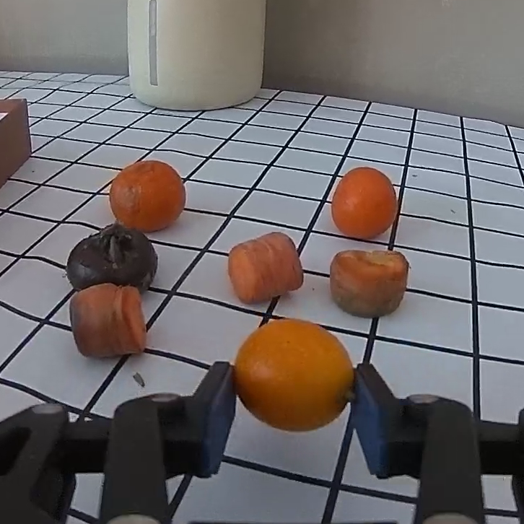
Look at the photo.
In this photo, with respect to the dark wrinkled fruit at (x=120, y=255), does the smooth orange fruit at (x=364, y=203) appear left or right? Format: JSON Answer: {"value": "right"}
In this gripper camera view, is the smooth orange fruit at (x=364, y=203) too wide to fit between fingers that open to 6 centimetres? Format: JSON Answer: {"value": false}
